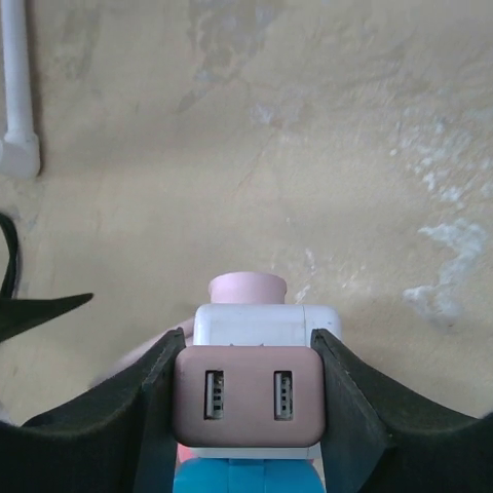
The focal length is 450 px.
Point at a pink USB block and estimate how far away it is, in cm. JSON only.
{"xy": [249, 387], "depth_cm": 11.3}
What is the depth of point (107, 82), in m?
0.428
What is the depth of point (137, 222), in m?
0.382
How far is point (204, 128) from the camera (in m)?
0.346
